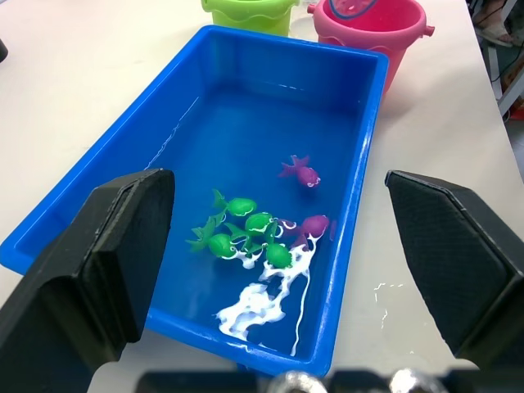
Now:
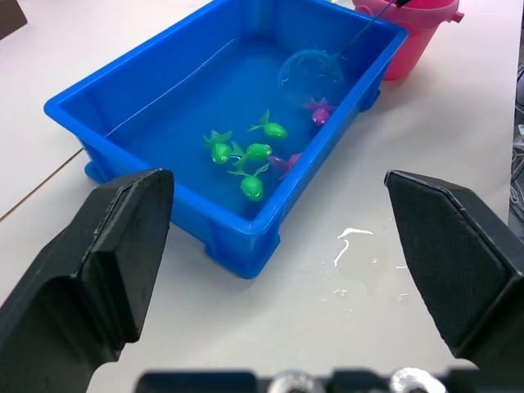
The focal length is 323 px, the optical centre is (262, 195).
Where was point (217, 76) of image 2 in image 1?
[190, 138]
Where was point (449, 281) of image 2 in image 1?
on the gripper
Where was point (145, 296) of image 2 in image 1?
on the gripper
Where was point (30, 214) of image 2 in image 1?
out of view
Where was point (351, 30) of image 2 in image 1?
[326, 63]
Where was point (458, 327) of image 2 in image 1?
on the gripper
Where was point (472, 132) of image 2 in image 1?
[468, 143]
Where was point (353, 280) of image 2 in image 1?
[406, 352]
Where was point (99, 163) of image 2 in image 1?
hidden
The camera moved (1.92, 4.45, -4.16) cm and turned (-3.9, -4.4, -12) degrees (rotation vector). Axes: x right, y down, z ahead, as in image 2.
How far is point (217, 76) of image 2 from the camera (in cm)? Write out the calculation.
Match in image 1: (190, 138)
Lens distortion: small
Without the rotation = (190, 138) rotated by (3.9, 4.4, 12) degrees = (230, 105)
Shift in y = 105 - 76 = 29 px
Pixels from centre = 105 - 195 = -90 px
Depth = (focal length * move down - pixels from centre * move ahead) / shift = (323 * 4.45 - (-90) * (-4.16)) / 29 = (1437.35 - 374.4) / 29 = 1062.95 / 29 = 36.7 cm
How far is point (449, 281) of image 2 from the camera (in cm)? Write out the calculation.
Match in image 1: it moves with the camera, so can't triangulate
Depth by eye ≈ 7.0 cm
